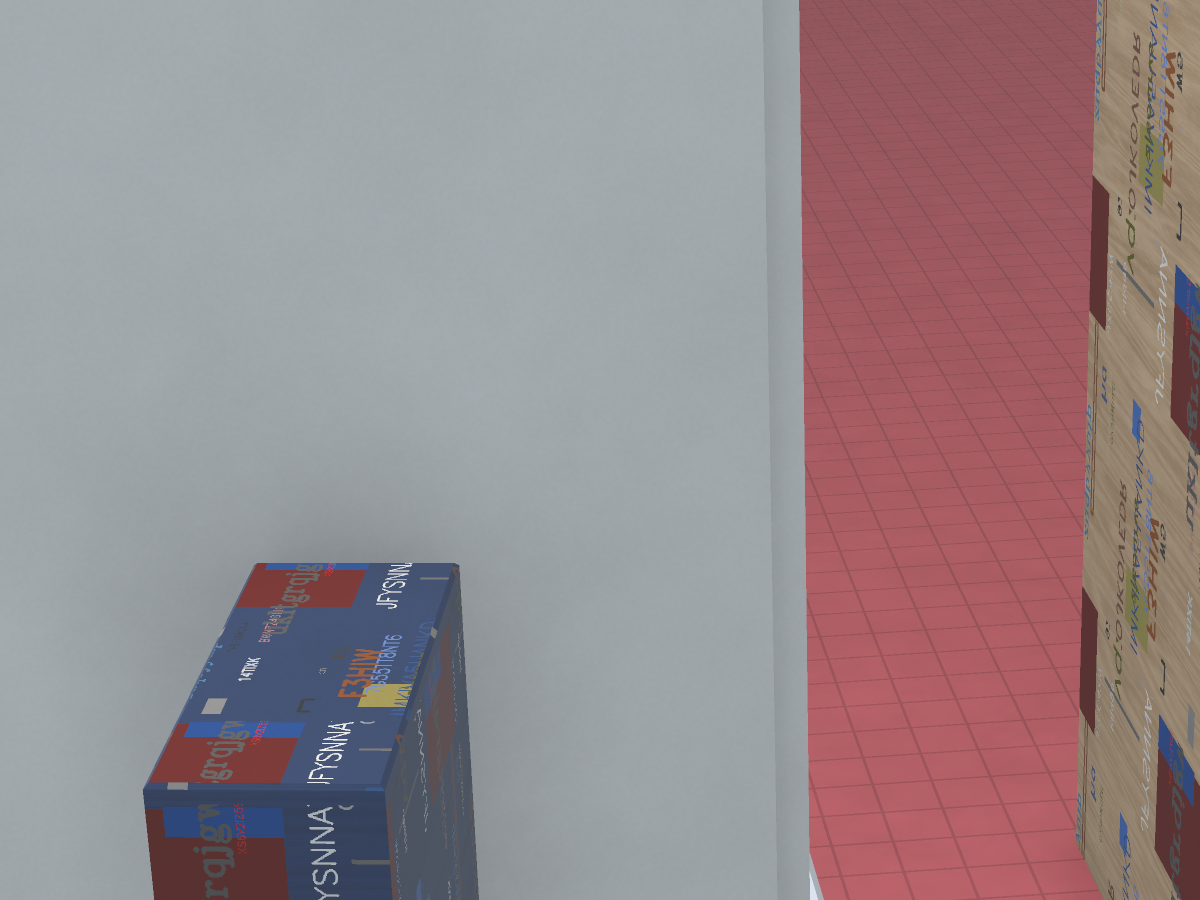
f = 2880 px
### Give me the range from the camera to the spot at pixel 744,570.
54.2 cm

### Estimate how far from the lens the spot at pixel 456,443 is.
52.3 cm

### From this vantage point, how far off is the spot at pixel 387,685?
46.5 cm

